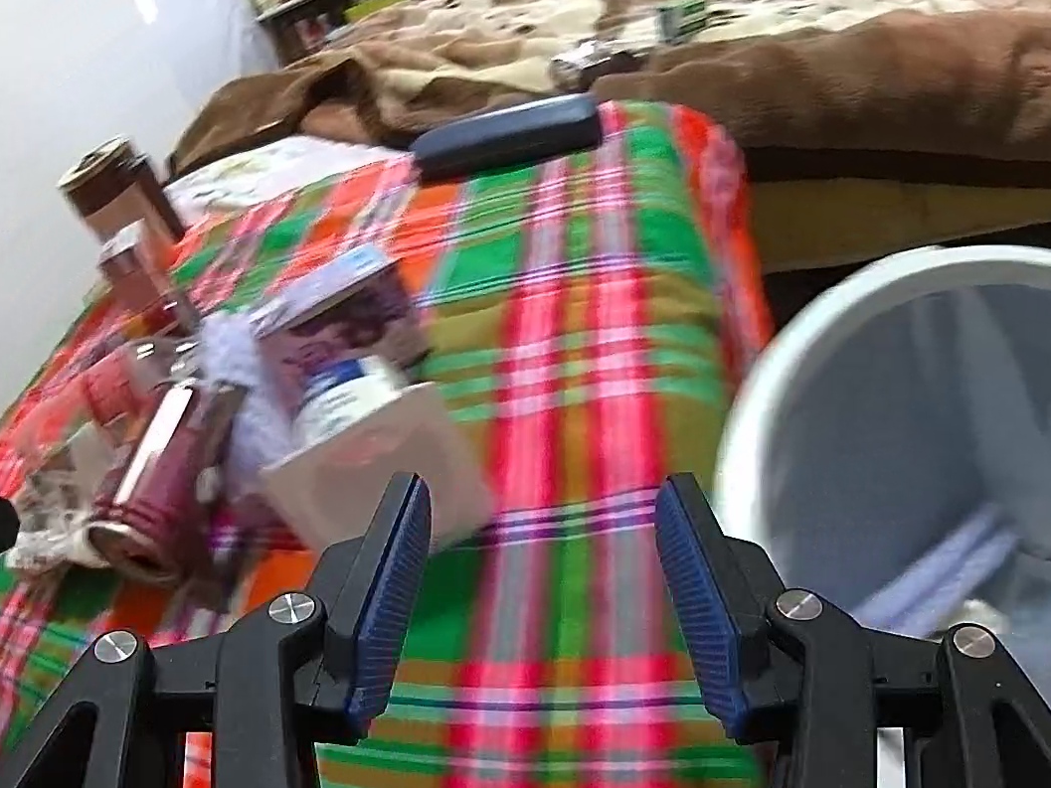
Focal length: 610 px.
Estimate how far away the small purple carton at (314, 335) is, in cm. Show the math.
Actual size ≈ 7.0 cm
Edge pixels: (262, 358), (409, 296)
Size in pixels = sqrt((409 - 262)^2 + (358 - 296)^2) = 160 px
Depth = focal length * actual size / size in pixels = 610 * 7.0 / 160 = 26.7 cm
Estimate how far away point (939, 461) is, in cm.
25.5
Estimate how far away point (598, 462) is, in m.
0.21
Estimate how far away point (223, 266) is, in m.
0.46
